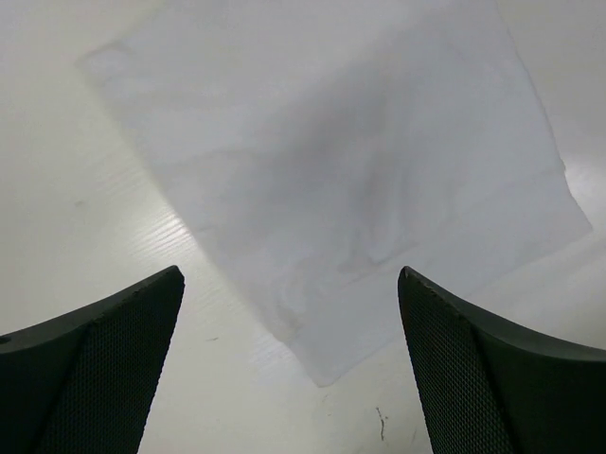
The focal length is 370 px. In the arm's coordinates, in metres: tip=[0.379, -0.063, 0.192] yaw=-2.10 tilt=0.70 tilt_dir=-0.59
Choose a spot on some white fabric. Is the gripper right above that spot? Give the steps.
White fabric: pixel (335, 144)
Where the gripper would land: (287, 212)
Error right in the image ≈ 0.041 m
Error up in the image ≈ 0.059 m
Image right, in the arm's axes = (cos(yaw), sin(yaw)) = (cos(-2.10), sin(-2.10)) = (-0.505, -0.863)
Image up, in the arm's axes = (-sin(yaw), cos(yaw)) = (0.863, -0.505)
Move = error right * image right + error up * image up = 0.041 * (-0.505, -0.863) + 0.059 * (0.863, -0.505) = (0.030, -0.065) m
Target = tip + move = (0.379, -0.063) + (0.030, -0.065) = (0.409, -0.128) m
Length of the move = sqrt(0.030^2 + (-0.065)^2) = 0.072 m
Lined up (within 0.02 m)? 0.072 >= 0.02, so no
